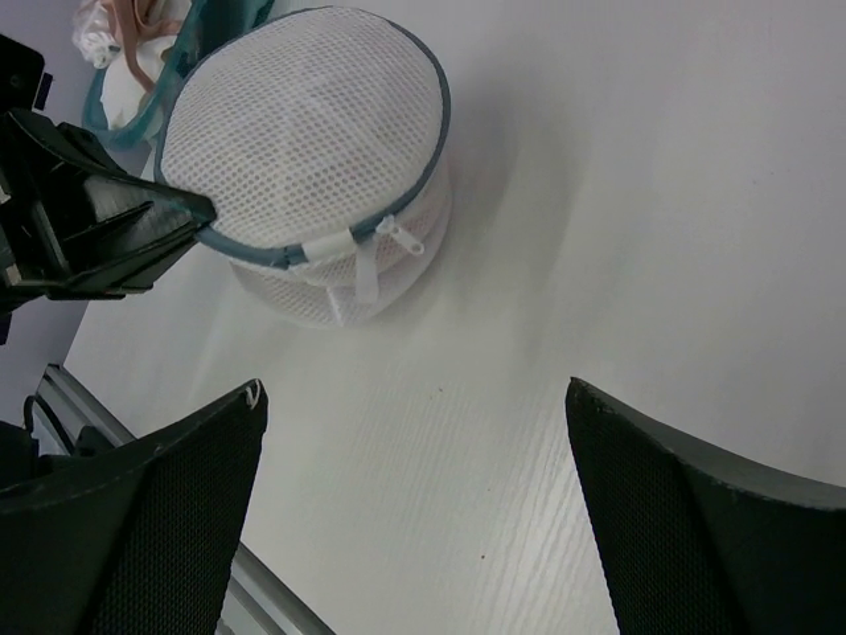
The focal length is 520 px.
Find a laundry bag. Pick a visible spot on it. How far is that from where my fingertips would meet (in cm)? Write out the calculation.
Where the fingertips would meet: at (413, 391), depth ≈ 14.9 cm
Laundry bag: at (309, 128), depth ≈ 25.8 cm
Ahead = object depth - fingertip depth = 25.8 - 14.9 = 10.9 cm
Right of the fingertips ≈ -5.3 cm
Down from the fingertips ≈ -11.6 cm
Distance = sqrt(ahead^2 + right^2 + down^2) = sqrt(10.9^2 + (-5.3)^2 + (-11.6)^2) = 16.8 cm
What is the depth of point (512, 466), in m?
0.28
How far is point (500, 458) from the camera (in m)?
0.29
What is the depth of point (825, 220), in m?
0.23
